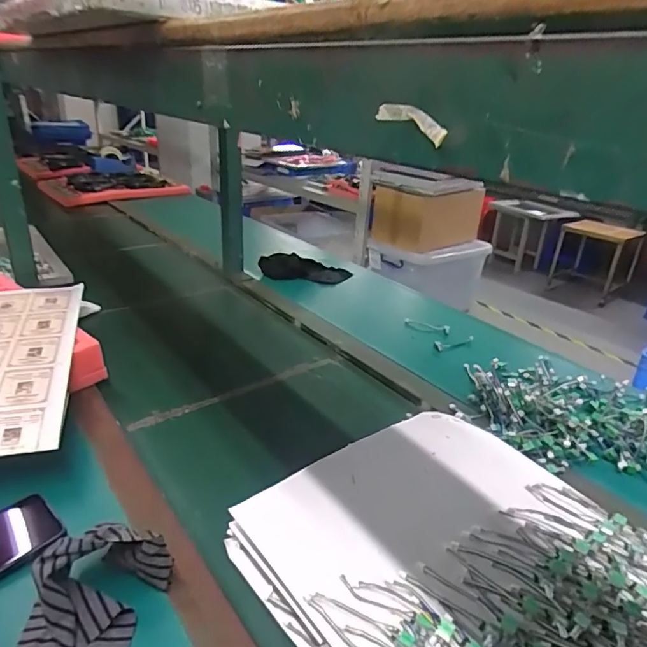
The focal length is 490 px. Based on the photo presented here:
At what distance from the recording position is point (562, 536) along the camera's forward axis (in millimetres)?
504

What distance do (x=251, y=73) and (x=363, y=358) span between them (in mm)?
686

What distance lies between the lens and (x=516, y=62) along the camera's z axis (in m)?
0.141

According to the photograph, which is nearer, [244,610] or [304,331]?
[244,610]

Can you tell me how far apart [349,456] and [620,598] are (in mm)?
291

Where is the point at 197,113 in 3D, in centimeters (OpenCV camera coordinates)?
(-7.6, -12.6, 29.5)

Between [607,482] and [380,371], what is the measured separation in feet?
1.216

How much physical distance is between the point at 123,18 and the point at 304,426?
1.773 feet

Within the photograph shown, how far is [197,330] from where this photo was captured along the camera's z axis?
38.10 inches

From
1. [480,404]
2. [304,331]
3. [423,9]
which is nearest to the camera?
[423,9]

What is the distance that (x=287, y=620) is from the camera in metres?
0.459

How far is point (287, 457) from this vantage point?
2.226 feet

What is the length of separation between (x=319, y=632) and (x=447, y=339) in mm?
706

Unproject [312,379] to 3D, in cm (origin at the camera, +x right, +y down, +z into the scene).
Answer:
(-1.9, 9.6, 85.2)

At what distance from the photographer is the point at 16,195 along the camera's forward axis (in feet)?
2.963

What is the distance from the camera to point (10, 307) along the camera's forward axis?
850 millimetres

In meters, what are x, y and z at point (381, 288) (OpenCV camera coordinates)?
(0.150, -0.090, 1.285)

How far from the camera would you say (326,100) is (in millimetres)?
211

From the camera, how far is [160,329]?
0.960 meters

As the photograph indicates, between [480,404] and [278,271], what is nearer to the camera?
[480,404]

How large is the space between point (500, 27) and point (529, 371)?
823 millimetres

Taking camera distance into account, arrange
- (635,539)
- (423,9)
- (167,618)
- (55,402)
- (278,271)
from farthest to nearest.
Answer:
(278,271), (55,402), (635,539), (167,618), (423,9)

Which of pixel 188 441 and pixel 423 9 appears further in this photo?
pixel 188 441
